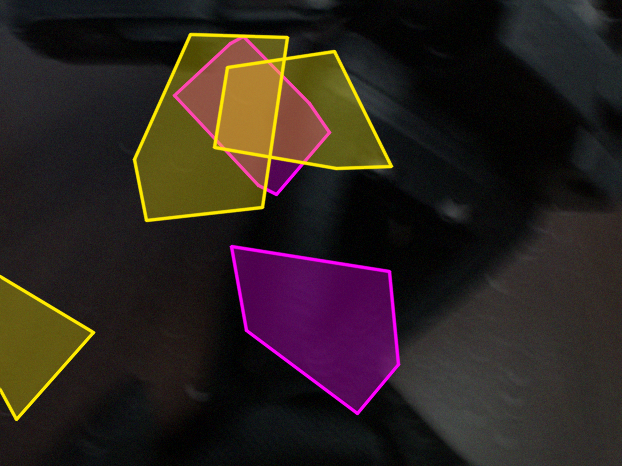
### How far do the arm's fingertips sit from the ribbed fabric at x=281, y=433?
Roughly 2.6 centimeters.

